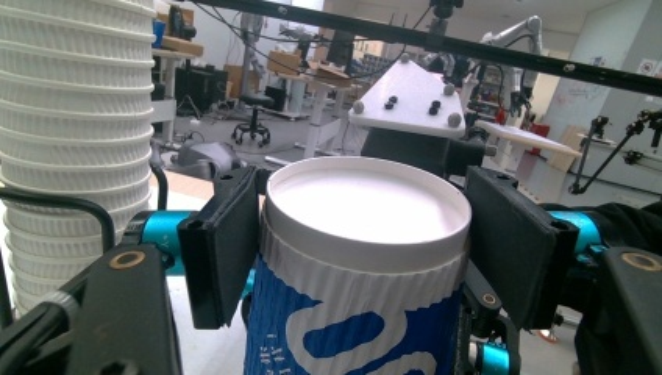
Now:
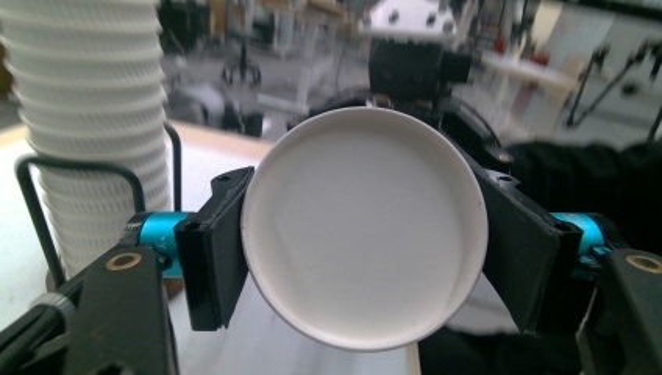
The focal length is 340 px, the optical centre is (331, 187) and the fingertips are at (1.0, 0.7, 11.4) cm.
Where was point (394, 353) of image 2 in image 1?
out of view
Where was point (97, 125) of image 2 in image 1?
[72, 158]
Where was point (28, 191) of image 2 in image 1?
out of view
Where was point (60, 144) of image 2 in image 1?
[28, 176]
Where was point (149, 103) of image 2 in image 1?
[132, 139]
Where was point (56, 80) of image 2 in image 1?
[34, 107]
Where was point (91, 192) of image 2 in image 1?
[56, 230]
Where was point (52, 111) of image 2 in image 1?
[25, 142]
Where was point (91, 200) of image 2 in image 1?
[55, 239]
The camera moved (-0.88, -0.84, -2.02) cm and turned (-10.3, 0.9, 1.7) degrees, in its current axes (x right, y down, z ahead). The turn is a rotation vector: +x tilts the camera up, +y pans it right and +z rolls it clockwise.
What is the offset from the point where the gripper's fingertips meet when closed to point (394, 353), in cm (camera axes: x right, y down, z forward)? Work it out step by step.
Same point in image 1: out of view, so can't triangulate
Depth by eye ~ 27.4 cm
Right of the camera = (x - centre x) * depth / focal length = (394 - 331) * 27.4 / 340 = 5.1 cm
Down from the camera = (y - centre y) * depth / focal length = (353 - 187) * 27.4 / 340 = 13.4 cm
Offset = (right, down, depth) - fingertips = (5.1, 13.4, 27.4) - (1.0, 0.7, 11.4) = (4.1, 12.7, 16.0) cm
Between the fingers? no
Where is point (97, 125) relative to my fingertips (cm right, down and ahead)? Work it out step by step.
Same point in image 1: (72, 158)
Lens distortion: small
Without the rotation = (72, 158) rotated by (10.3, -0.9, -1.7) degrees = (54, 102)
Disparity in x = 54 - 97 = -43 px
Pixels from centre = 54 - 331 = -277 px
Depth = (focal length * move right - pixels from centre * move ahead) / disparity = (340 * (-0.88) - (-277) * (-2.02)) / (-43) = (-299.2 - 559.54) / (-43) = -858.74 / (-43) = 20.0 cm
Right of the camera = (x - centre x) * depth / focal length = (97 - 331) * 20.0 / 340 = -13.8 cm
Down from the camera = (y - centre y) * depth / focal length = (125 - 187) * 20.0 / 340 = -3.6 cm
Offset = (right, down, depth) - fingertips = (-13.8, -3.6, 20.0) - (1.0, 0.7, 11.4) = (-14.8, -4.3, 8.6) cm
Between the fingers? no
